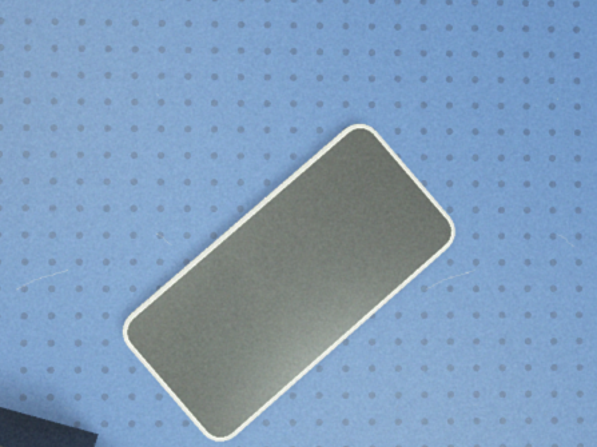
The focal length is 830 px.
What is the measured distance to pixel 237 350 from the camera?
39.4cm

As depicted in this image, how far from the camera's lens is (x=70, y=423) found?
394mm

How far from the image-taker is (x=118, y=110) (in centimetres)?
39.3

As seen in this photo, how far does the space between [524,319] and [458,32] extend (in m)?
0.144

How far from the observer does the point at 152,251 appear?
39.6cm

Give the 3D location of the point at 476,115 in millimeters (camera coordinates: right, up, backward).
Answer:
(87, 53, -413)

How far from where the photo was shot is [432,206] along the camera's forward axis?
0.403 meters

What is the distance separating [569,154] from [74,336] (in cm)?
25.7

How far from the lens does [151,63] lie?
39.4cm

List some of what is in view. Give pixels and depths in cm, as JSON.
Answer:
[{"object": "phone", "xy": [289, 282], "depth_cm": 39.6}]

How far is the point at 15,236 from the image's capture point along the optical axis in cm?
38.9

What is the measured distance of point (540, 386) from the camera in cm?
41.9

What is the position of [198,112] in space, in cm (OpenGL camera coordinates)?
(-4.8, 5.4, -39.7)

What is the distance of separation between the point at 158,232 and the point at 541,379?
0.656 ft
